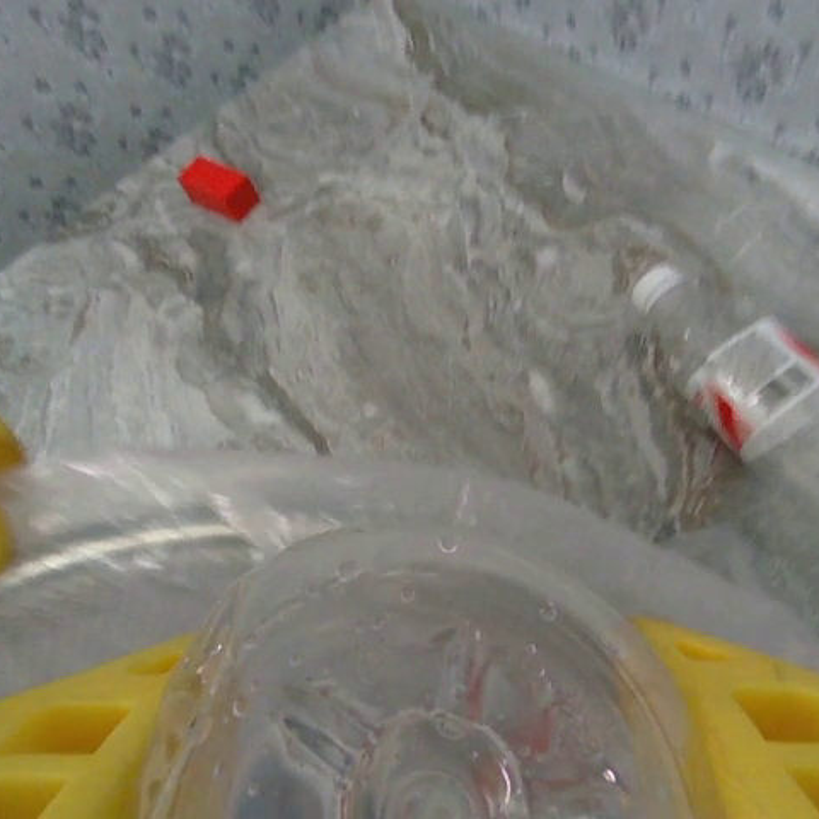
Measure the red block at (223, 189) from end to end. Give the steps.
Physical size ≈ 6.8 cm
Endpoints: (182, 171), (257, 205)
Apparent size = sqrt((257 - 182)^2 + (205 - 171)^2) = 82 px
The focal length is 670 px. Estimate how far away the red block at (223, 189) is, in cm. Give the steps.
Depth = focal length * physical size / apparent size = 670 * 6.8 / 82 = 55.6 cm
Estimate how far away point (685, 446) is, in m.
0.401
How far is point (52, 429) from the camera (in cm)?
49.0
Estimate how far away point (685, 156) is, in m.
0.508
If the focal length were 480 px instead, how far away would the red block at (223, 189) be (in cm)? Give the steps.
Depth = focal length * physical size / apparent size = 480 * 6.8 / 82 = 39.8 cm
